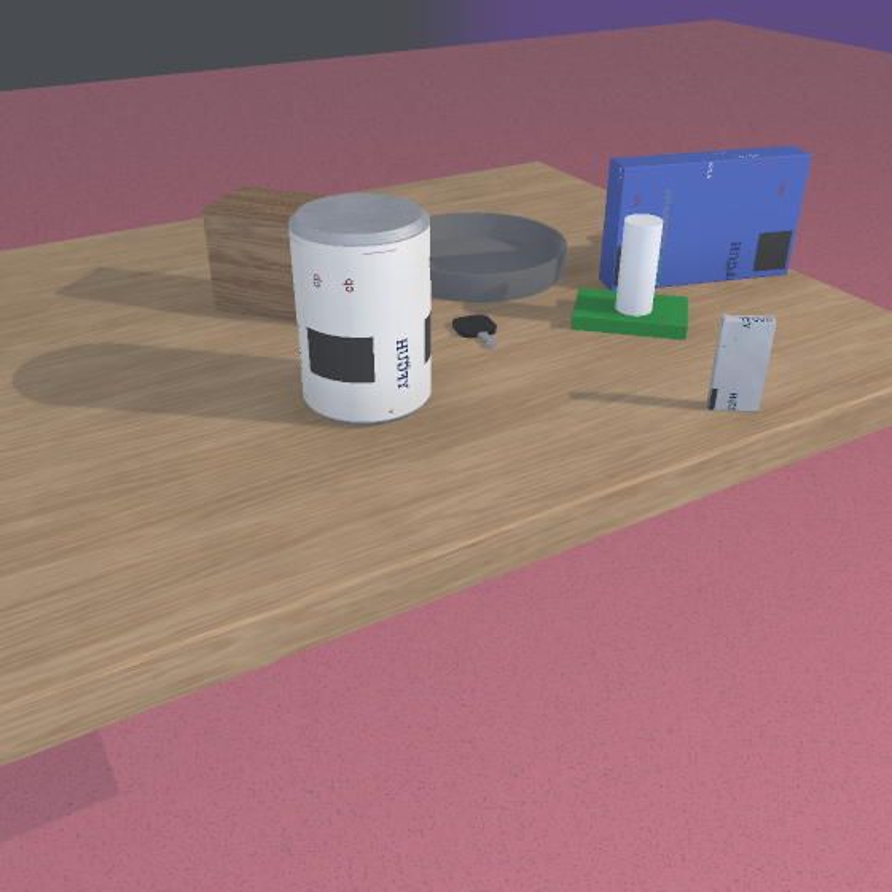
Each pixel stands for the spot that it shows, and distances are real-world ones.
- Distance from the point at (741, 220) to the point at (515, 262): 16.7 cm
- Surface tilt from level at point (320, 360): 90°
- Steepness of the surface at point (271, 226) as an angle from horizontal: 90°
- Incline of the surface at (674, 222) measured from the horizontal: 90°
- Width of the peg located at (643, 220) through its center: 2.4 cm
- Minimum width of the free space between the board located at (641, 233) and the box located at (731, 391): 8.5 cm
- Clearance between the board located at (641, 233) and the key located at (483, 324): 4.9 cm
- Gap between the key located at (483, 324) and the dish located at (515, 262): 2.7 cm
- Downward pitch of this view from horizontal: 32°
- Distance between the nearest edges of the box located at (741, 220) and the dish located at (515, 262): 2.6 cm
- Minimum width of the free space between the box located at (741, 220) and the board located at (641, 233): 2.0 cm
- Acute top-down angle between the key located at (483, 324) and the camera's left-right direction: 70°
